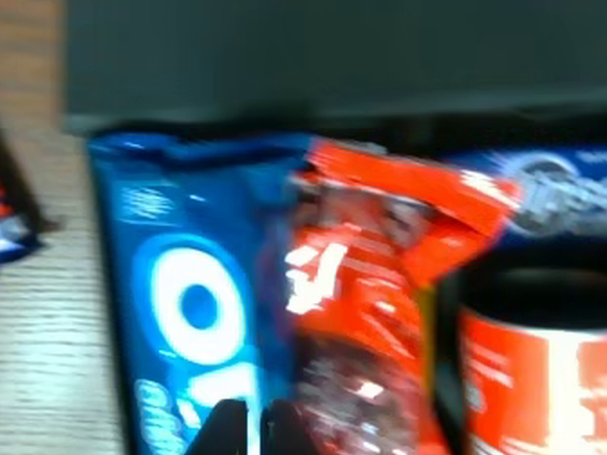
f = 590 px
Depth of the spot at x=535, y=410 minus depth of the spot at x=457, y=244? 2.9cm, approximately.
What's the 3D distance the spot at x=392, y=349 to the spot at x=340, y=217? approx 4.1cm
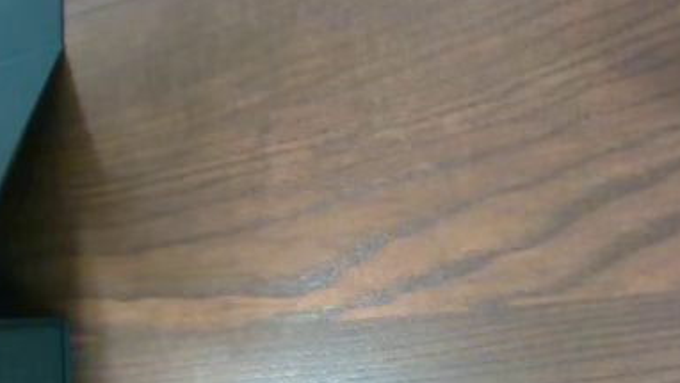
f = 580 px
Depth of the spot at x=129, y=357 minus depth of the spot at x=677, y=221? 6.6cm, approximately.
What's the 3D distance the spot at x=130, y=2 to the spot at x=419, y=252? approx 22.2cm
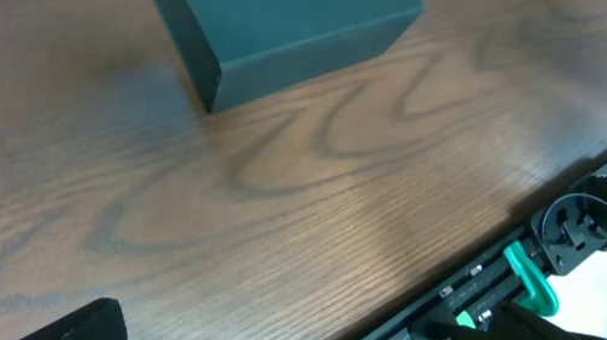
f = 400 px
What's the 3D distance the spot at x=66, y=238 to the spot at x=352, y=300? approx 24.2cm
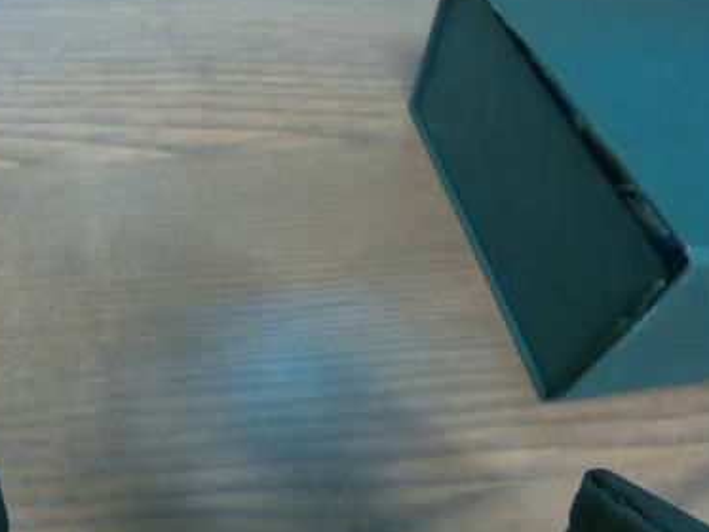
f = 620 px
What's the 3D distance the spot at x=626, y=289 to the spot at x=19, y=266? approx 22.2cm
